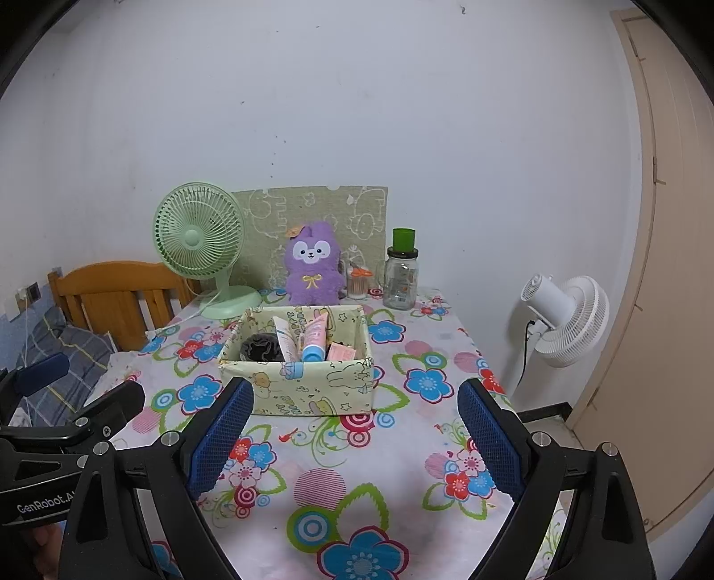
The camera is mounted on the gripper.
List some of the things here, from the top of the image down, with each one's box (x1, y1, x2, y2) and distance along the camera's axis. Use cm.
green desk fan: [154, 182, 262, 319], 47.3 cm
purple plush toy: [285, 221, 344, 306], 63.9 cm
clear glass jar: [383, 247, 418, 310], 63.5 cm
white fan: [521, 274, 609, 368], 58.4 cm
pink tube: [301, 313, 328, 362], 32.7 cm
white tube: [273, 316, 299, 362], 36.7 cm
black hair scrunchie: [240, 333, 284, 362], 35.7 cm
pink small box: [326, 343, 356, 362], 41.5 cm

